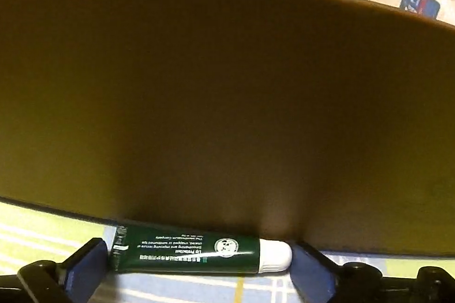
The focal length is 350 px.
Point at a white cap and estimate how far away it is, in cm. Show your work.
Location: (274, 252)
Edges: (274, 272), (276, 240)
Apparent span = sqrt((276 - 274)**2 + (272 - 240)**2) = 32 px
True span ~ 1.4 cm
Distance = focal length * true span / apparent span = 350 * 1.4 / 32 = 15.3 cm
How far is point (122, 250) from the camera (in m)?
0.15
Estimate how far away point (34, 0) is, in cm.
8.0
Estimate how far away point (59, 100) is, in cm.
10.8
